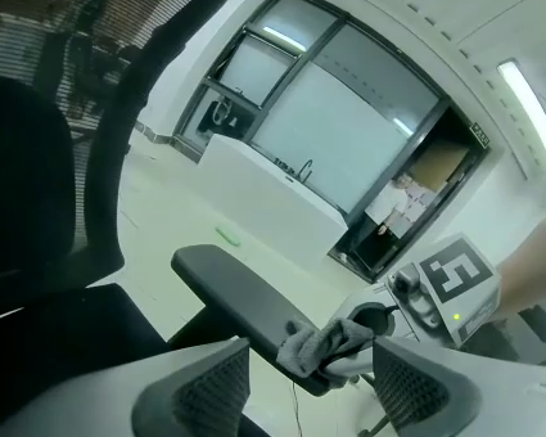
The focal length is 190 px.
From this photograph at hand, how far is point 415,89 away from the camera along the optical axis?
1.896 m

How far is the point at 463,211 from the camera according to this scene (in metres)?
1.709

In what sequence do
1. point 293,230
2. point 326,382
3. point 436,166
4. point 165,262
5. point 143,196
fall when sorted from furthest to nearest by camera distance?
point 436,166
point 293,230
point 143,196
point 165,262
point 326,382

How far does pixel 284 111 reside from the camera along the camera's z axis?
91.90 inches

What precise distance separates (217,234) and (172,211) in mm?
396

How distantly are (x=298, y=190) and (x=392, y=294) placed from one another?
167.2 centimetres

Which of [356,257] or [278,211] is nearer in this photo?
[278,211]

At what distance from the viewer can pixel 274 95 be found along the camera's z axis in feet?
7.549

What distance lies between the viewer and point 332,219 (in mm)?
1674

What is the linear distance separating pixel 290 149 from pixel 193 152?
4.243 ft

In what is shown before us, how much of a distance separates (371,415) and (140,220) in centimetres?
189.7

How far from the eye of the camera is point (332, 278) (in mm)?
1966

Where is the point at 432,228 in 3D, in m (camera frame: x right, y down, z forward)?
(2.165, 0.072, 2.109)

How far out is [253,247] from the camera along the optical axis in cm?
168.9

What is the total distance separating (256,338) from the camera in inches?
7.34

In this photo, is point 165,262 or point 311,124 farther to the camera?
point 311,124

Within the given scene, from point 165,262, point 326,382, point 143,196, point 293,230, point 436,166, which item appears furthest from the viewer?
point 436,166

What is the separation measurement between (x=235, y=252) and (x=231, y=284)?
1295 millimetres

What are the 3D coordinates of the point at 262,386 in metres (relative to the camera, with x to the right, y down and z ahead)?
(-0.079, 0.739, 0.686)

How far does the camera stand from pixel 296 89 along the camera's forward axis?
2.239m

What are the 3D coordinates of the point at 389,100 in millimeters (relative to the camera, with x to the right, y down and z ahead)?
(1388, -1552, 2021)

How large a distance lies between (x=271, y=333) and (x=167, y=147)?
9.722 feet

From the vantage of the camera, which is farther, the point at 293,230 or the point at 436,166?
the point at 436,166
